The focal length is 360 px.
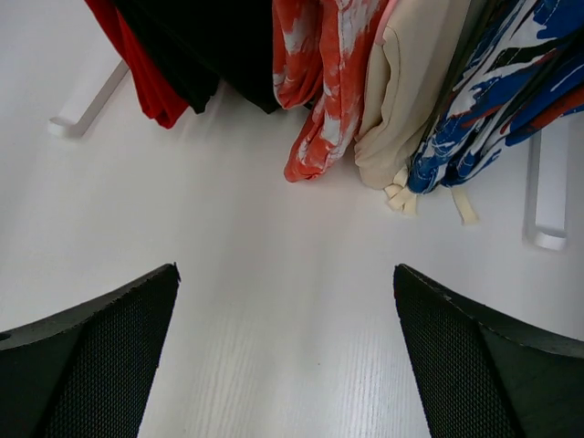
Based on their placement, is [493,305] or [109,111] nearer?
[493,305]

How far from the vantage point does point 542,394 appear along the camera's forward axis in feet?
0.207

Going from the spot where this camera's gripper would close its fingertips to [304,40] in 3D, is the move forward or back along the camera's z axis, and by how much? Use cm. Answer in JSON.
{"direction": "forward", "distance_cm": 9.5}

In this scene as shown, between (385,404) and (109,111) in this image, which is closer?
(385,404)

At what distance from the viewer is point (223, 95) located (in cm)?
46.5

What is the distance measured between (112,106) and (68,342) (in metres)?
0.465

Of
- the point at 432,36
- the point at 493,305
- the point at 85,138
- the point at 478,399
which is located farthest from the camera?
the point at 85,138

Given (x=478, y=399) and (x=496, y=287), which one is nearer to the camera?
(x=478, y=399)

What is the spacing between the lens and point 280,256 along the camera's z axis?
395mm

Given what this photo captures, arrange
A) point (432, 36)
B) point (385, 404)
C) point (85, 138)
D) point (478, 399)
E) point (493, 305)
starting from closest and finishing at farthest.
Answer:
point (478, 399) → point (432, 36) → point (385, 404) → point (493, 305) → point (85, 138)

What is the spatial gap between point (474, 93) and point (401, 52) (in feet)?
0.271

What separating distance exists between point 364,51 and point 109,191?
0.346 m

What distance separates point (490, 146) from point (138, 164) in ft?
1.257

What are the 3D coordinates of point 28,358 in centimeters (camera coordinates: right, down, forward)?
(-4.9, 2.5, 6.5)

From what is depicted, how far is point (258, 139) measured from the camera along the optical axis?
0.443m

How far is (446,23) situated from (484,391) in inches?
8.02

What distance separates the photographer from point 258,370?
0.360 m

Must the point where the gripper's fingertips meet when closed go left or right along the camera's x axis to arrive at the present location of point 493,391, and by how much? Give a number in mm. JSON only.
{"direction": "right", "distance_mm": 48}

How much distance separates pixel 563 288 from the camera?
0.373 metres

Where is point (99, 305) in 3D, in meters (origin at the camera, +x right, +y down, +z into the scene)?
(-0.053, 0.023, 0.098)

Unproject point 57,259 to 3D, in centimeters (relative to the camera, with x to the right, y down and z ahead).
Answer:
(-26.7, 4.3, 40.4)

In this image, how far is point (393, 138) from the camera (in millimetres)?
292

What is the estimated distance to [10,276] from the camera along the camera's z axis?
40.1 cm

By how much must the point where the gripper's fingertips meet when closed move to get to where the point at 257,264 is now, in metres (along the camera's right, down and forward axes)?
(-0.034, 0.026, 0.244)

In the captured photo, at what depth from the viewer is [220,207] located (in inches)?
16.37

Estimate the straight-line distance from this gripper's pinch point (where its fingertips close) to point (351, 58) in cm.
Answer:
14.0

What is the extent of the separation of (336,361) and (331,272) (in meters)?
0.091
